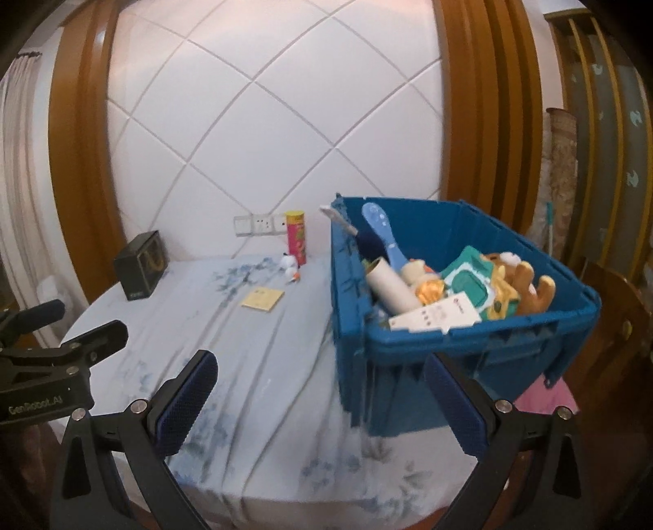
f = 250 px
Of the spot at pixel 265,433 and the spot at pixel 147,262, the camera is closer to the spot at pixel 265,433.
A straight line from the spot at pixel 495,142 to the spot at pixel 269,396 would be 108 cm long.
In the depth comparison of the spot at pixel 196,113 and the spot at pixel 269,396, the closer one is the spot at pixel 269,396.
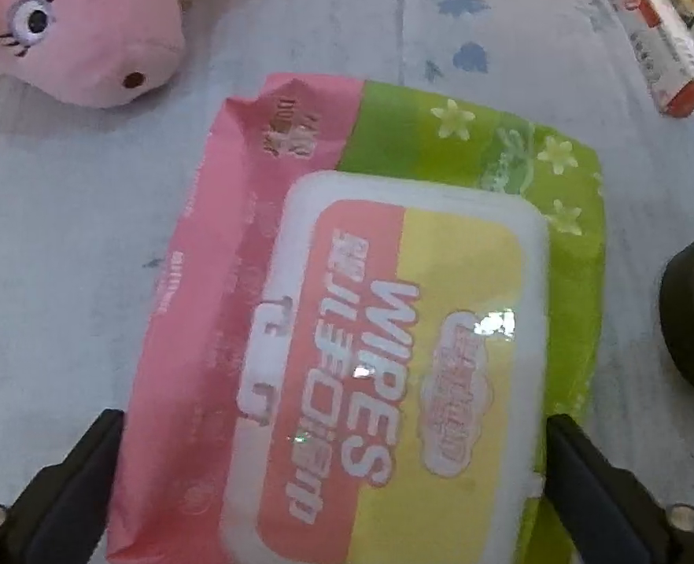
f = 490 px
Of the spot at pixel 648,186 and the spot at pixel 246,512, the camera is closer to the spot at pixel 246,512.
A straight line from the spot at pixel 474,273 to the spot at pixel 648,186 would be 10 cm long.
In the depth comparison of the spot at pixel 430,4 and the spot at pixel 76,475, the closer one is the spot at pixel 76,475.
